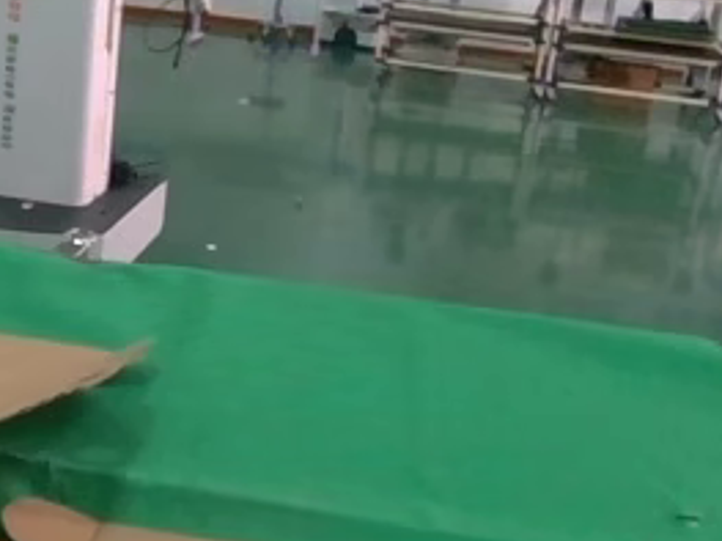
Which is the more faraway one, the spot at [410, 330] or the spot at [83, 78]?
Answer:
spot at [83, 78]
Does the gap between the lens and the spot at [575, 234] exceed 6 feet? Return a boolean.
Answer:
true
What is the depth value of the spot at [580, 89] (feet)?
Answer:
20.2
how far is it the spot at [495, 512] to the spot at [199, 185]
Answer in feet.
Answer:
11.3
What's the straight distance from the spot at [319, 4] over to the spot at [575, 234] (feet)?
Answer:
10.7
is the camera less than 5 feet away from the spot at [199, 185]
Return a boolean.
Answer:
false
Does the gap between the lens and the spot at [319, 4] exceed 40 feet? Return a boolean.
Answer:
false
